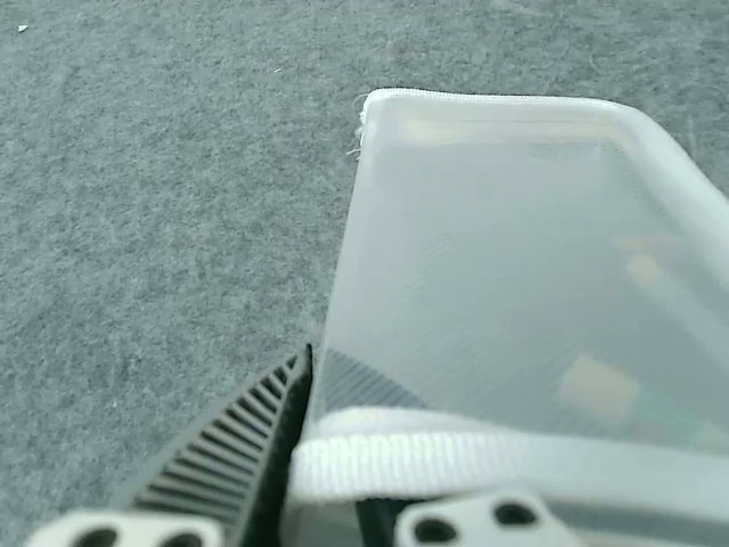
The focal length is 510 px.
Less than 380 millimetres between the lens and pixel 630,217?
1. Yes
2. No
1
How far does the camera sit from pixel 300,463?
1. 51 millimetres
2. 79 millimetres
2
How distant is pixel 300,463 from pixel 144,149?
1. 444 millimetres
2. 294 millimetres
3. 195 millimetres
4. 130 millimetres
2
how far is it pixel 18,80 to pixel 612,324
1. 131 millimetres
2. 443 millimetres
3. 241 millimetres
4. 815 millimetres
2
